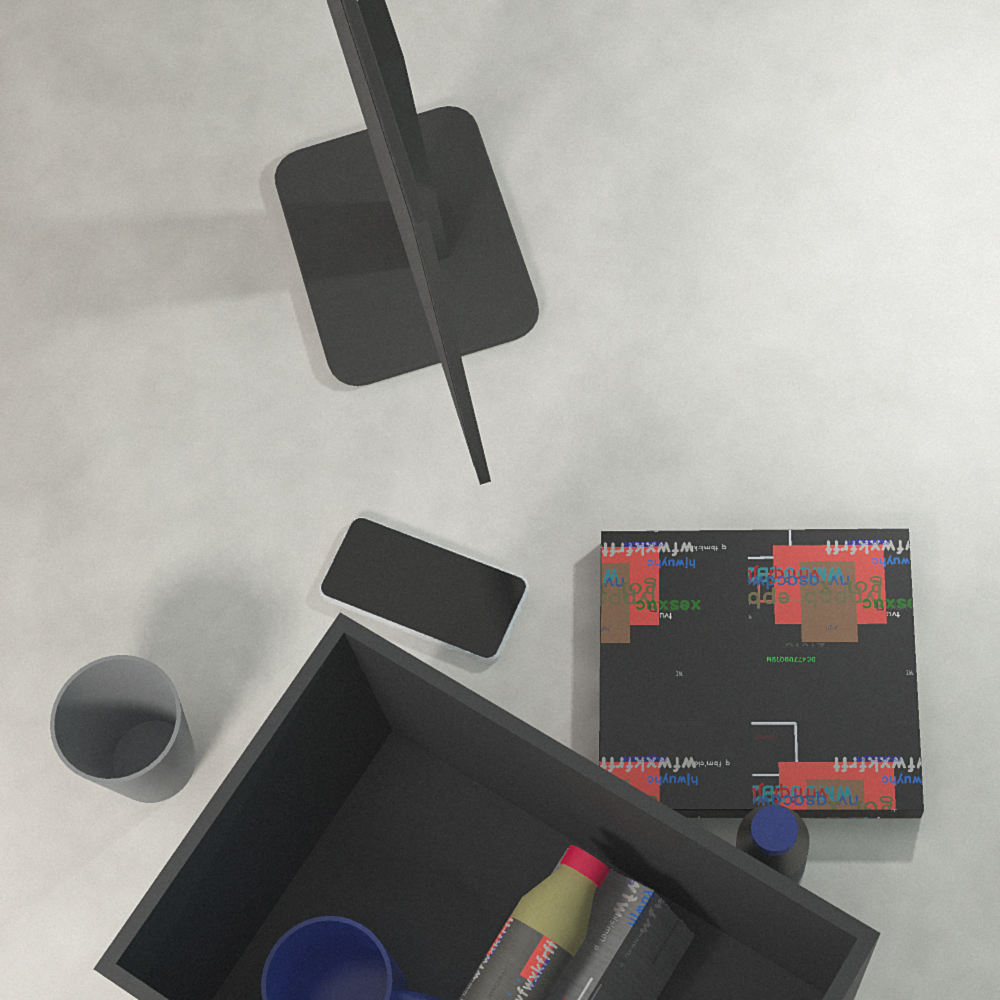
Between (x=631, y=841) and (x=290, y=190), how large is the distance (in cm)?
62.8

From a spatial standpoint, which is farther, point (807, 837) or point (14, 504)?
point (14, 504)

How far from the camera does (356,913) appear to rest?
1.445 meters

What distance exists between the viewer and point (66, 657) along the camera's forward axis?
1.541m

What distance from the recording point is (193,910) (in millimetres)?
1303

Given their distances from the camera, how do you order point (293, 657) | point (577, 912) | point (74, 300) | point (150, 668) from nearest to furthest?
point (577, 912), point (150, 668), point (293, 657), point (74, 300)

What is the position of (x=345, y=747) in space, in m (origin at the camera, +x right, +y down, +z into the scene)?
(-0.105, 0.168, 1.415)

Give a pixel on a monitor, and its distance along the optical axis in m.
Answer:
(368, 243), 1.643 m

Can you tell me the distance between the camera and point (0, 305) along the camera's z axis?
1.663m

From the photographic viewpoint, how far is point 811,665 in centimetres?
146.3

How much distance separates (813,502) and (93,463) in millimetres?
549

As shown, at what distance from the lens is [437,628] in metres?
1.515

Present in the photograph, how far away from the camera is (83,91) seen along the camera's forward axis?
173.5 centimetres

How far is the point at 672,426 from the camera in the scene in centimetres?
156.9

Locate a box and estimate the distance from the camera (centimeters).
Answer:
(761,671), 146.5 centimeters

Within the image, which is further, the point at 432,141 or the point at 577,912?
the point at 432,141

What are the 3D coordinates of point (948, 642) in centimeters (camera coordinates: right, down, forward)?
(32.0, 10.2, 148.4)

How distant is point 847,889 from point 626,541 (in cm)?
29.1

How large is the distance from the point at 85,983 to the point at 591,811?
1.286 feet
